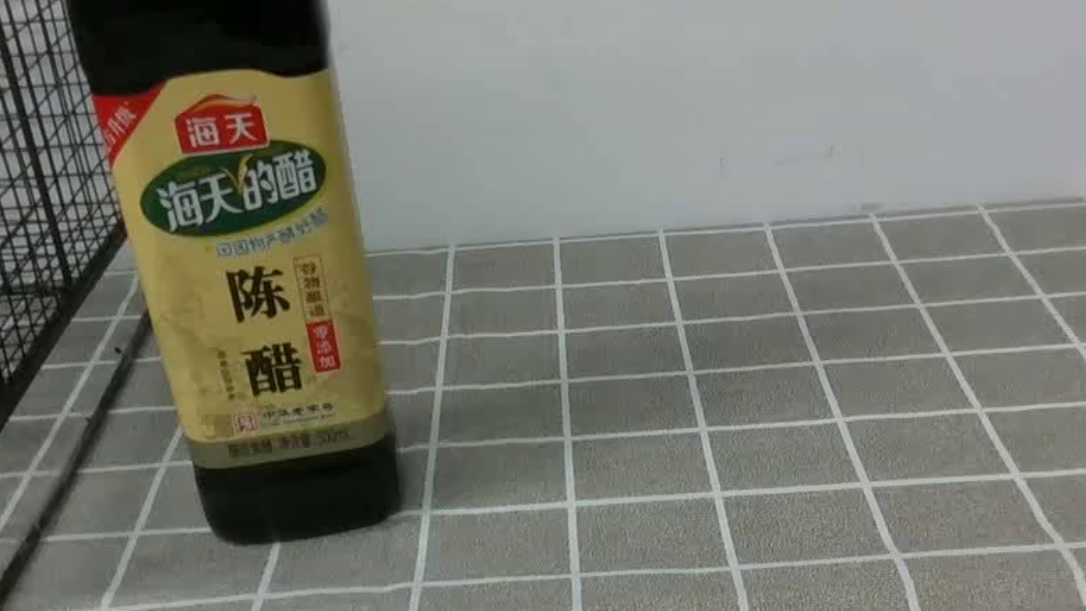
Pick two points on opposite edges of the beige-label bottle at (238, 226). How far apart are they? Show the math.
Physical span: about 6.2 cm
Edges: (133, 244), (356, 207)
Span in pixels = sqrt((356 - 133)^2 + (244 - 207)^2) = 226 px
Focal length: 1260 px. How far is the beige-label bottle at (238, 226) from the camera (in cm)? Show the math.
Distance = focal length * physical span / span in pixels = 1260 * 6.2 / 226 = 34.6 cm
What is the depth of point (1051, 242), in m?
0.541
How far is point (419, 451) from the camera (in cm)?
45.7
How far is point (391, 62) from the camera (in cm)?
54.6
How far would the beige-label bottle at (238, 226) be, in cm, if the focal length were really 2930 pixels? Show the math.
Distance = focal length * physical span / span in pixels = 2930 * 6.2 / 226 = 80.4 cm
